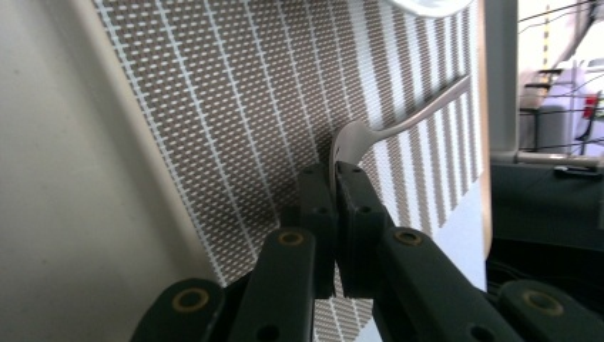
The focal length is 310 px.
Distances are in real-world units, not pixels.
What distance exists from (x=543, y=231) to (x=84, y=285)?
1.81 m

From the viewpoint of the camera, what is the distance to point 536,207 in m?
1.50

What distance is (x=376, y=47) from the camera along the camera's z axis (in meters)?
0.14

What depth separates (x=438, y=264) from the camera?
62 millimetres

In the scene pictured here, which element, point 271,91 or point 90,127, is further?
point 271,91

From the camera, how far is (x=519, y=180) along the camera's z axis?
162.5cm

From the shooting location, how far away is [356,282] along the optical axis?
3.12 inches

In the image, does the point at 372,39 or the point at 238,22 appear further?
the point at 372,39

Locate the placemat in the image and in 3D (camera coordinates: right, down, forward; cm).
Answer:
(248, 107), at (-1.6, -1.9, 9.3)

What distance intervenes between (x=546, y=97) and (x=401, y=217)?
13.665ft

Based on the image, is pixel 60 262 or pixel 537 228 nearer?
pixel 60 262

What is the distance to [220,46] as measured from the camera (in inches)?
3.32

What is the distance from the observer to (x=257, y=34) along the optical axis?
92mm

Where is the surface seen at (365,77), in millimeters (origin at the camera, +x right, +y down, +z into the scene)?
(28, -41, 133)

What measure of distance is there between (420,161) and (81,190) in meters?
0.17

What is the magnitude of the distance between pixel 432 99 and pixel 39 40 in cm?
17.6

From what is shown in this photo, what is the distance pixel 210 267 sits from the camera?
90 millimetres

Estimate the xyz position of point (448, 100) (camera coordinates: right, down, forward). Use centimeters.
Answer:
(9.3, -4.5, 19.5)
